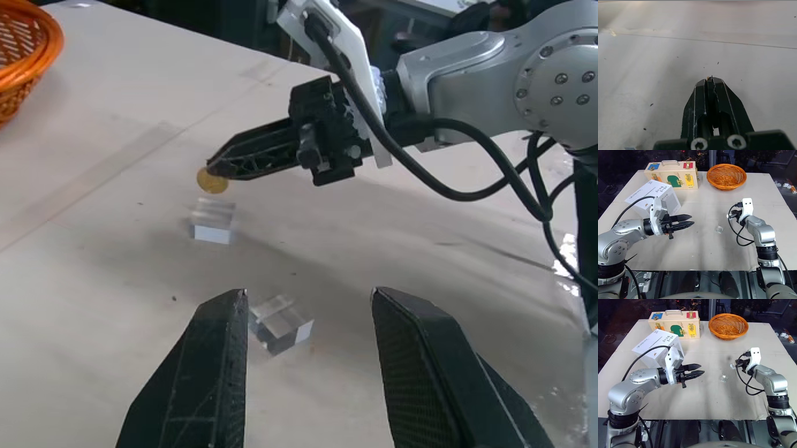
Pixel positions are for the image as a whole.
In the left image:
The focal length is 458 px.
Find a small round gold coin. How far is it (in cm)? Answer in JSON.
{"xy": [211, 180], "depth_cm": 32.1}
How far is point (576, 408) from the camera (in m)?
0.269
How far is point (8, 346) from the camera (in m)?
0.248
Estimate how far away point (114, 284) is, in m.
0.290
